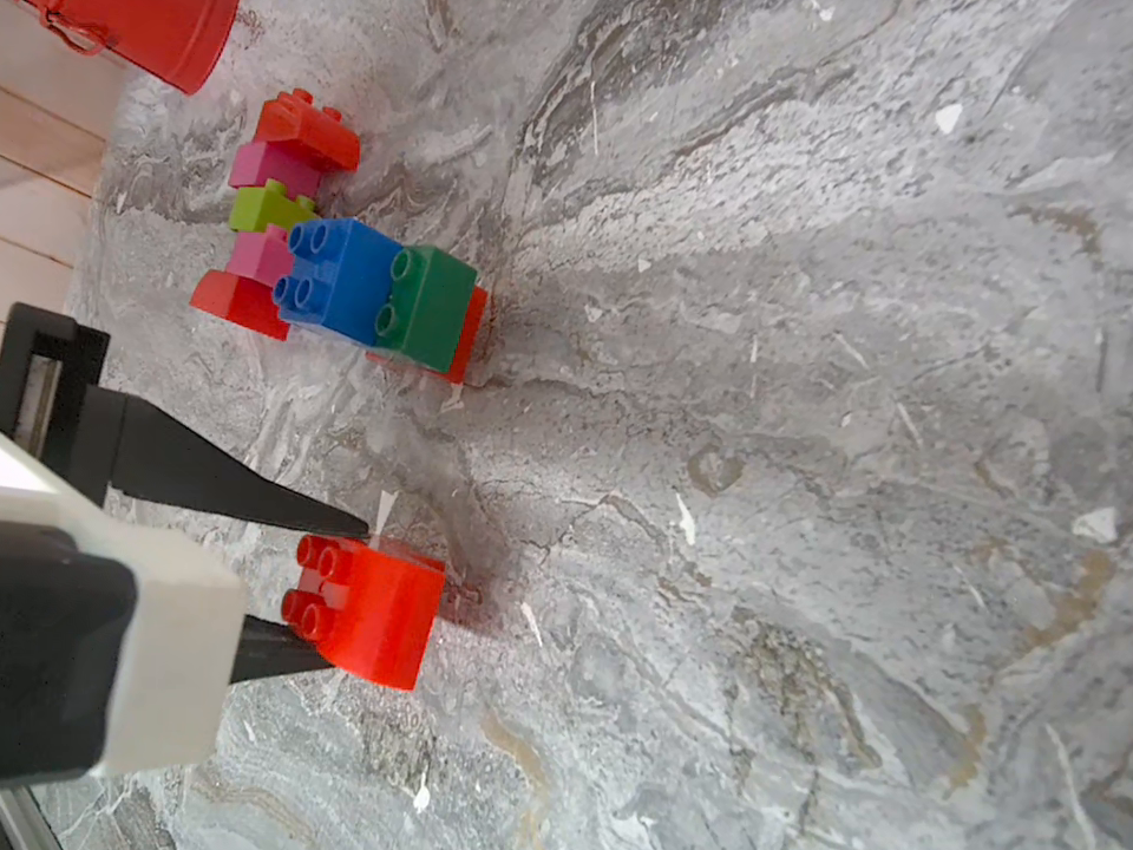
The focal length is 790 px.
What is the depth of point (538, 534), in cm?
23.8
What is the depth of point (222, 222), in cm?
48.1
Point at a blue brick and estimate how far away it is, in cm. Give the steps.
Pixel: (335, 291)
Edges: (322, 326), (353, 220)
Apparent size = √((353 - 322)² + (326 - 220)²) = 110 px
True size ≈ 3.2 cm
Distance from the camera = focal length × true size / apparent size = 790 × 3.2 / 110 = 23.0 cm
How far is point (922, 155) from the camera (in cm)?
17.4
